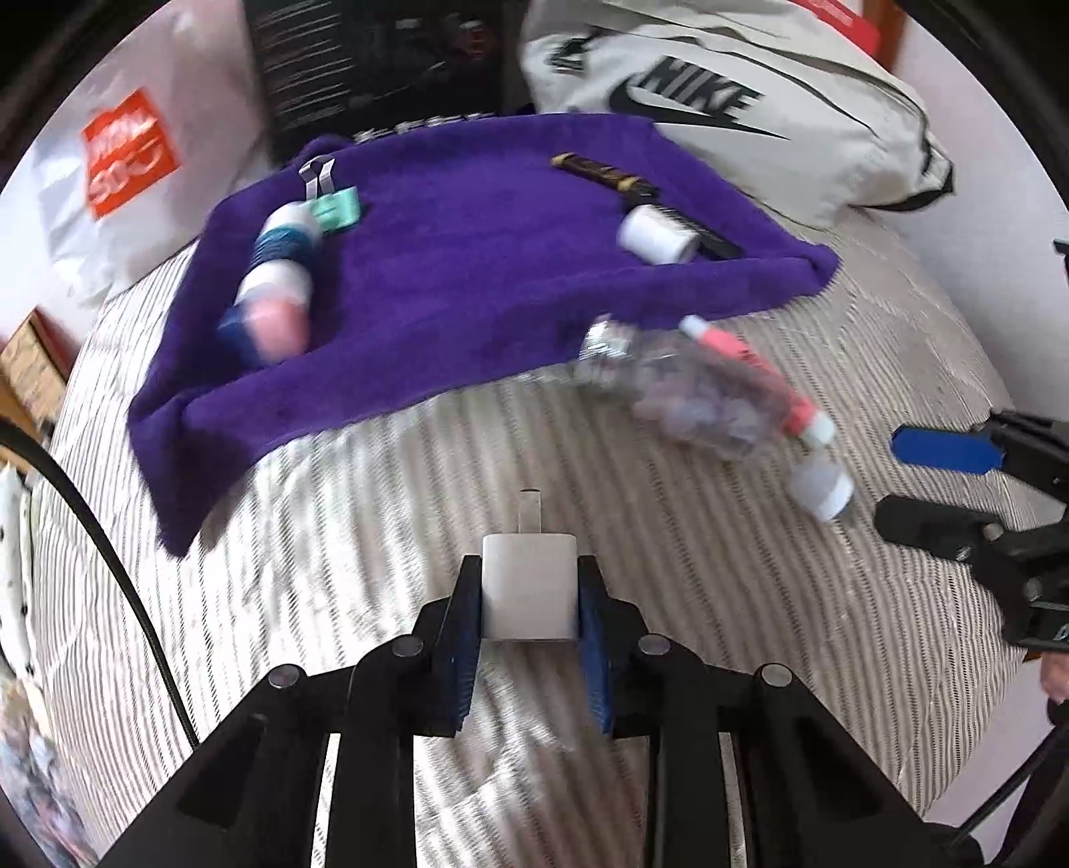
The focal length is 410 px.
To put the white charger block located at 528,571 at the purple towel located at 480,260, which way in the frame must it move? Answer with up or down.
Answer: up
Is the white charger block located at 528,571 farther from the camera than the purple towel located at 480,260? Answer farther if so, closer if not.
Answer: closer
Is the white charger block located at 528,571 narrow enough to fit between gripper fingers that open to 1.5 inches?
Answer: Yes
